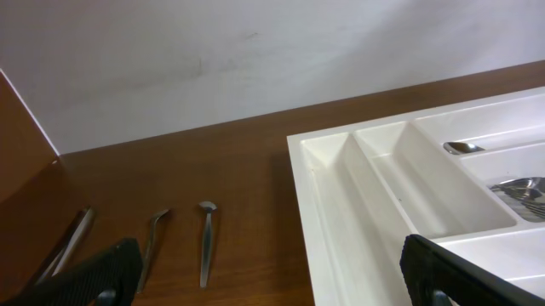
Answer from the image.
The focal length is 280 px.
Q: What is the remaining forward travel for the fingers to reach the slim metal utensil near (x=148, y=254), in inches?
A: around 6.9 inches
